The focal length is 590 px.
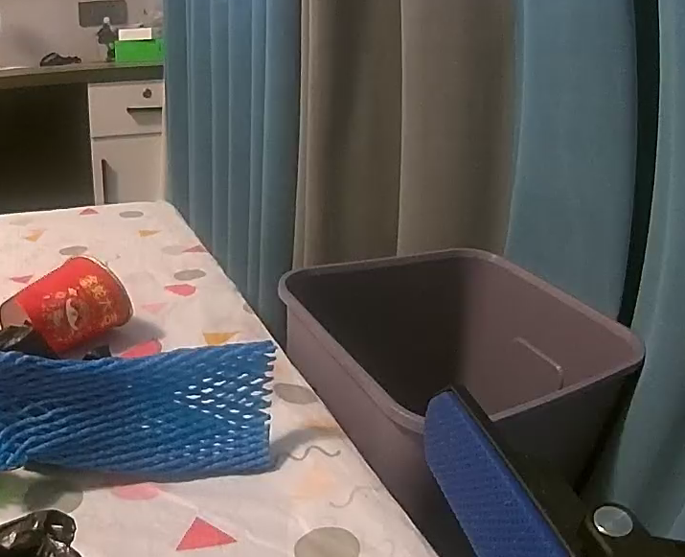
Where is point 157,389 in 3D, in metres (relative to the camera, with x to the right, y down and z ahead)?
(-0.101, 0.063, 0.316)

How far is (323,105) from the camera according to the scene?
0.613 metres

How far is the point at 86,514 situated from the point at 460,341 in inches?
15.56

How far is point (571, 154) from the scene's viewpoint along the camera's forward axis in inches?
17.13

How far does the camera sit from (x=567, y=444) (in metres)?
0.371

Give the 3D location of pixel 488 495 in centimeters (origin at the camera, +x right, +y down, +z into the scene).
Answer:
(2.5, 3.5, 9.1)

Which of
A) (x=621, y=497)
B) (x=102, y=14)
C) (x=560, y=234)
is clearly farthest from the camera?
(x=102, y=14)

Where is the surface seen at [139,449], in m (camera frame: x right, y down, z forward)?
(-0.111, 0.099, 0.312)

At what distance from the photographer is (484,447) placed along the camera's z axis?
0.307 ft

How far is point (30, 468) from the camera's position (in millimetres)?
307

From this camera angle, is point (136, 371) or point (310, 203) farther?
point (310, 203)

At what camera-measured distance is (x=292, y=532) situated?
299mm

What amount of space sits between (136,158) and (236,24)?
80.5cm

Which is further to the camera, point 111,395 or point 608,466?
point 608,466

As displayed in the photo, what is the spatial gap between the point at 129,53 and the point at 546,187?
1.612 metres

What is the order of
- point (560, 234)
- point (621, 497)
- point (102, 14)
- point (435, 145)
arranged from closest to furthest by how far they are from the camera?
point (621, 497)
point (560, 234)
point (435, 145)
point (102, 14)

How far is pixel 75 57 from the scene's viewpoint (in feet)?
5.999

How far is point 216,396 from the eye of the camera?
33.1 cm

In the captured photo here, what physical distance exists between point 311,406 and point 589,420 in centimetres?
19.5

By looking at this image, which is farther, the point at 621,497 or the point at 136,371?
the point at 621,497

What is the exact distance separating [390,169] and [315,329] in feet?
0.874

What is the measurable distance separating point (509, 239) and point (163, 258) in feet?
1.223

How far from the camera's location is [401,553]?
28.9 centimetres
